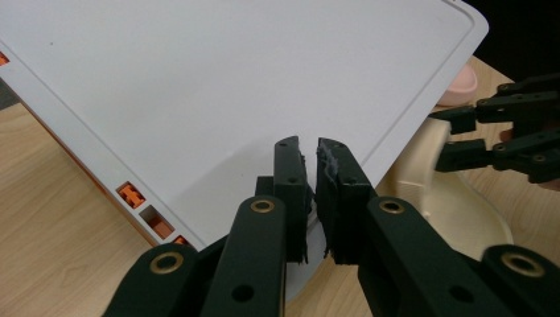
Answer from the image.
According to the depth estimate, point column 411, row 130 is 129 millimetres from the camera.
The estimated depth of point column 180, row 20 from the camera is 140 millimetres.
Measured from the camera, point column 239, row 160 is 96 millimetres away.
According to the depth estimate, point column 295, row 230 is 78 millimetres from the camera.
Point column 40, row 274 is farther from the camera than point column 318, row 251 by 137 millimetres.
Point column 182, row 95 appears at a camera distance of 107 millimetres.
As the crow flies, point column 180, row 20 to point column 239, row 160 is 89 millimetres.
